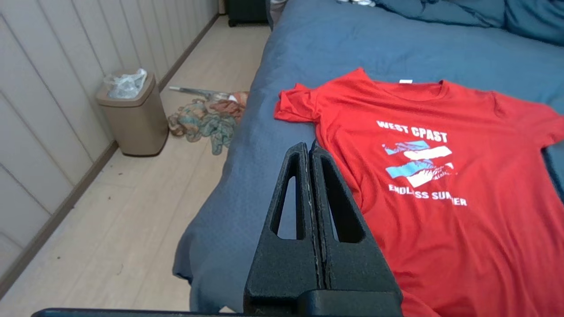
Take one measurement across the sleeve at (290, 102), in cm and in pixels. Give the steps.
True size: about 7.1 cm
Edges: (277, 102), (316, 102)
Size in the image = 316 - 277 = 39 px
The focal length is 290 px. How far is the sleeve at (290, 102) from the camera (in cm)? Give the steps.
Distance = focal length * true size / size in the image = 290 * 7.1 / 39 = 52.8 cm
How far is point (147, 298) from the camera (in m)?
0.801
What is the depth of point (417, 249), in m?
0.375
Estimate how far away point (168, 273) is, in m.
0.853
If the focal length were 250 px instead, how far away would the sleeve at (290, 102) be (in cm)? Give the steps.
Distance = focal length * true size / size in the image = 250 * 7.1 / 39 = 45.5 cm
